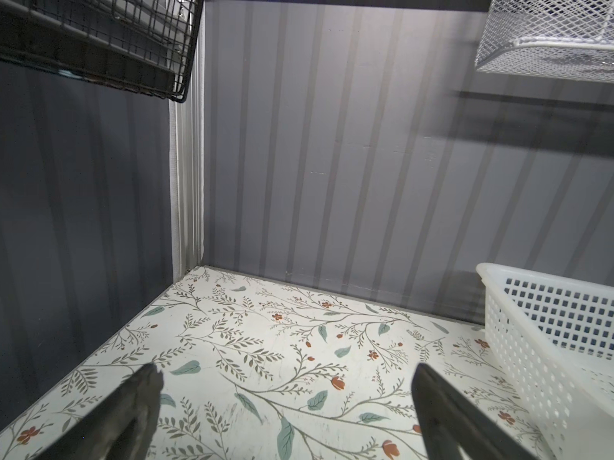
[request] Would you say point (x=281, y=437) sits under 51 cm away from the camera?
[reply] Yes.
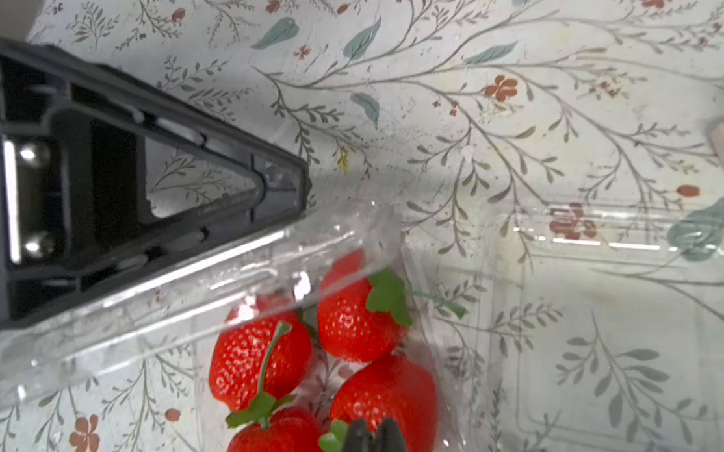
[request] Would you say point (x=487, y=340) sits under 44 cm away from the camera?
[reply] Yes.
